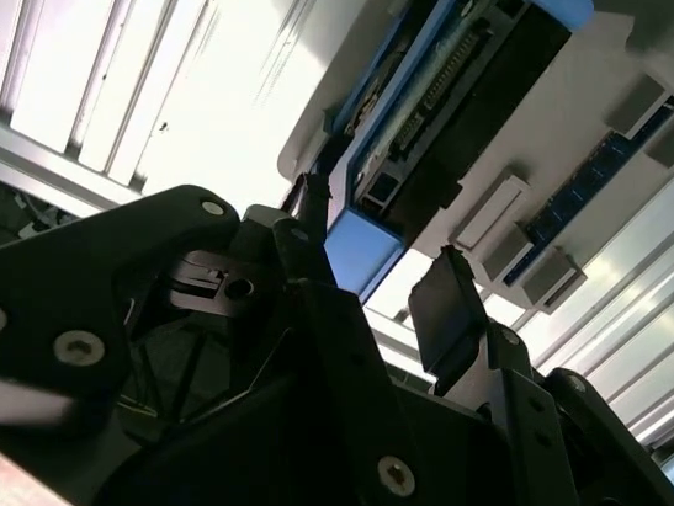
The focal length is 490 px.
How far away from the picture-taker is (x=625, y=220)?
1.032 ft

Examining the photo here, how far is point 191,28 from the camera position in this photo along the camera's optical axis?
0.262 meters

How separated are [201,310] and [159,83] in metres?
0.217

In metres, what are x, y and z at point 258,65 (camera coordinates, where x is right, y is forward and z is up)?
(-0.043, 0.272, 0.103)

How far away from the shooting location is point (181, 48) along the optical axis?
26.7 cm

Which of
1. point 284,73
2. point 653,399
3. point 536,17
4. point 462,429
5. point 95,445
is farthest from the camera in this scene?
point 653,399

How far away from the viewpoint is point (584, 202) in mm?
273

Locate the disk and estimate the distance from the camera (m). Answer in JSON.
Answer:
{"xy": [446, 108], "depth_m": 0.129}

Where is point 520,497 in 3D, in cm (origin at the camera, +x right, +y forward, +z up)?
(2.7, 6.9, -3.6)

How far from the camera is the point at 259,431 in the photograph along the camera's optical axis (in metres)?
0.070

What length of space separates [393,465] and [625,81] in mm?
280

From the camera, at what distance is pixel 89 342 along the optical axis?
0.064m

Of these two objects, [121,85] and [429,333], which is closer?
[429,333]

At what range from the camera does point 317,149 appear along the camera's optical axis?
10.47 inches

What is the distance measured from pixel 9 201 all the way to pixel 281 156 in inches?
47.35

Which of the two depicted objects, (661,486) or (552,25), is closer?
(661,486)

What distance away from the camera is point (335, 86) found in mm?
276
